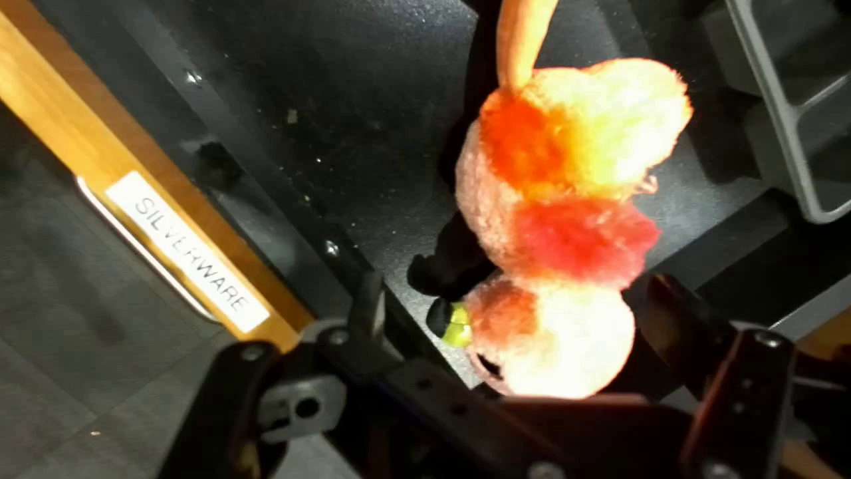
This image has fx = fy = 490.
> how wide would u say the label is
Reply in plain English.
Looks like 13 mm.
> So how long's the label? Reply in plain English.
I'd say 71 mm.
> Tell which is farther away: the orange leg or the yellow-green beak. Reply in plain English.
The yellow-green beak, by depth.
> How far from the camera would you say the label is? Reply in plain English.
I'd estimate 179 mm.
